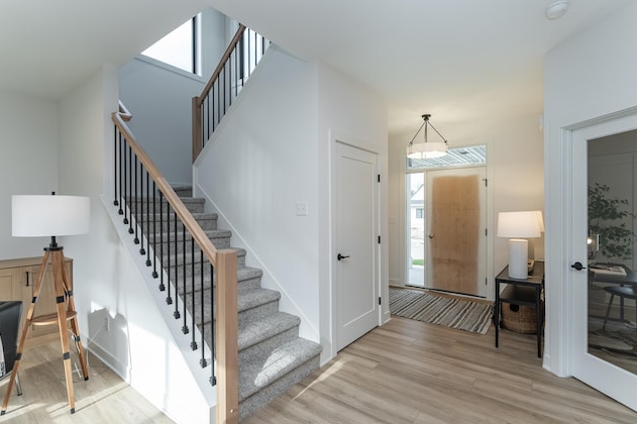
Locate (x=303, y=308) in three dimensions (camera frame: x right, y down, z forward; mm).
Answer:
(-137, 870, 2932)

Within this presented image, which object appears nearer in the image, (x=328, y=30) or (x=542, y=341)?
(x=328, y=30)

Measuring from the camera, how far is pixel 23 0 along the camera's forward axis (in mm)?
1977

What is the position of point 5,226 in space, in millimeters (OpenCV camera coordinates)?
(-3362, 157, 3478)

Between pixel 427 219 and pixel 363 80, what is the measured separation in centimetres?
291

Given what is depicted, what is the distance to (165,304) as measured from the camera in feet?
7.55

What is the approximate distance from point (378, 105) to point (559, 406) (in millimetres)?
3136

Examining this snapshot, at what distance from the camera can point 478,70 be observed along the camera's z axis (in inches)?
122

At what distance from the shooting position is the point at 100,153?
2.96 metres

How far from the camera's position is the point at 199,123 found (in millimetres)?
4114

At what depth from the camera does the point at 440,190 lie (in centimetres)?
528

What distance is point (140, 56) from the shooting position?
4.58 meters

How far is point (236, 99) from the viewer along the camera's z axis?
345 centimetres

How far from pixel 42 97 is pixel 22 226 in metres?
2.32

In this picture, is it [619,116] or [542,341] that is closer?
[619,116]

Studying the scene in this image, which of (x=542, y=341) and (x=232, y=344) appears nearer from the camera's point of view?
(x=232, y=344)

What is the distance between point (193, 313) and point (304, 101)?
1940 millimetres

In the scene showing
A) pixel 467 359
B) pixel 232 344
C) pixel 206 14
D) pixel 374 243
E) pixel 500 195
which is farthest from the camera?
pixel 206 14

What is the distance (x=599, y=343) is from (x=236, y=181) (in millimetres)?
3440

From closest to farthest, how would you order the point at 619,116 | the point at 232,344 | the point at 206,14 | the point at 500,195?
the point at 232,344 → the point at 619,116 → the point at 500,195 → the point at 206,14

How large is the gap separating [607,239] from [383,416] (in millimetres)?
2109

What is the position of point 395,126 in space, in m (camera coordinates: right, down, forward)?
(1.22, -1.36, 5.18)

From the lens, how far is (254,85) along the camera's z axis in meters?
3.30
